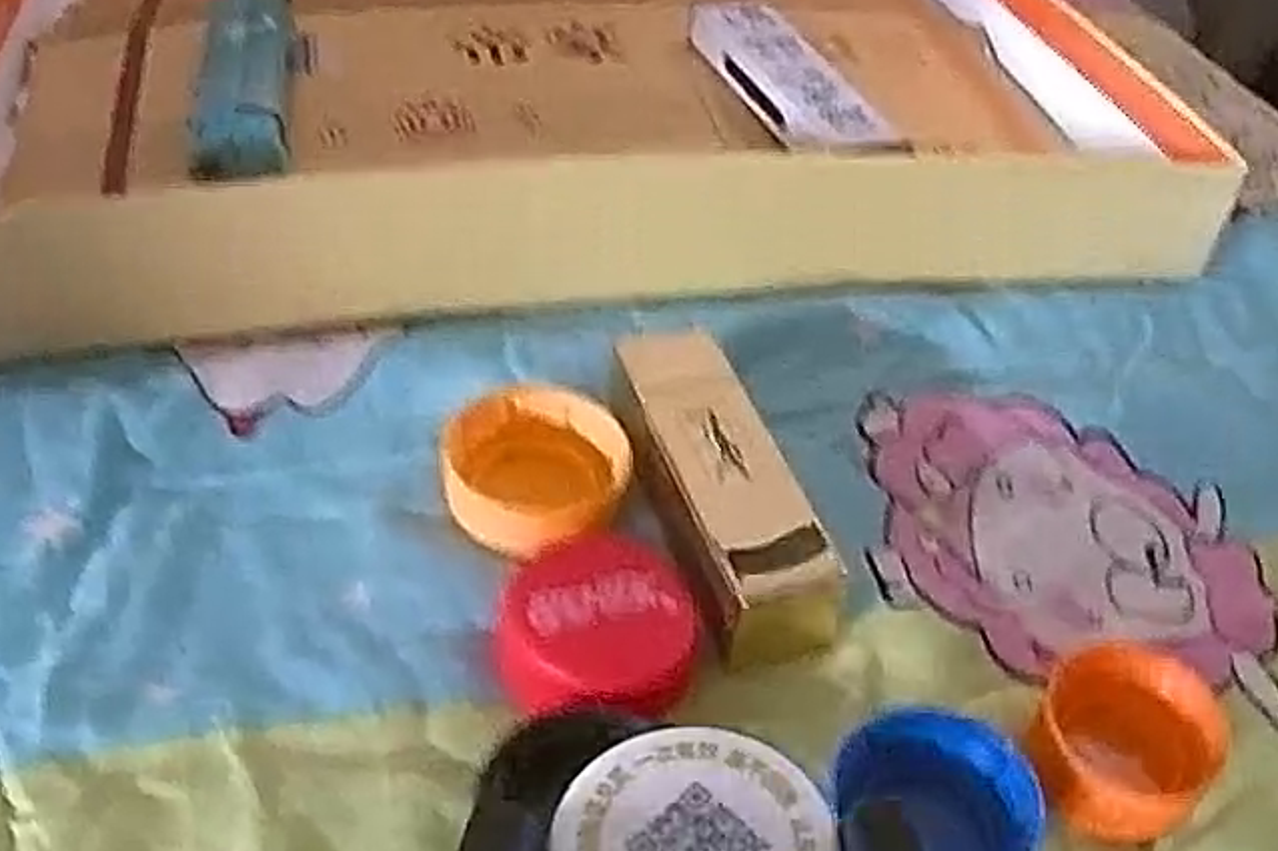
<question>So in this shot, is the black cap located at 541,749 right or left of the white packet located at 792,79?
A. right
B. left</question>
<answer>B</answer>
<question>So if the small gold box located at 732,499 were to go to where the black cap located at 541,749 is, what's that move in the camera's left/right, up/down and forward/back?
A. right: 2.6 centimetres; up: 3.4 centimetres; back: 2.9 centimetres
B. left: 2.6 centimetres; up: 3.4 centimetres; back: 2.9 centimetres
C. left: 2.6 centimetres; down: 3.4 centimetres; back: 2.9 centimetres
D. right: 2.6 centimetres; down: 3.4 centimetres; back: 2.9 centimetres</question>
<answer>C</answer>
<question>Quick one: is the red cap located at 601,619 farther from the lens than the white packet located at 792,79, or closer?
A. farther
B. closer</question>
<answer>B</answer>
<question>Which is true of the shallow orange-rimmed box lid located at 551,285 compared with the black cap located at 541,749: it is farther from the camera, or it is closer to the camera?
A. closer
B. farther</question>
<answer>B</answer>
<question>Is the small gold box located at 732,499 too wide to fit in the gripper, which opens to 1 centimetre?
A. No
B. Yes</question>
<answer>B</answer>
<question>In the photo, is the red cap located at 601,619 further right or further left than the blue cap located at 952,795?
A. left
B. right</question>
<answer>A</answer>
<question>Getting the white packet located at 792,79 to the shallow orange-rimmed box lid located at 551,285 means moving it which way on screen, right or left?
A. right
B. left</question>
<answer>B</answer>
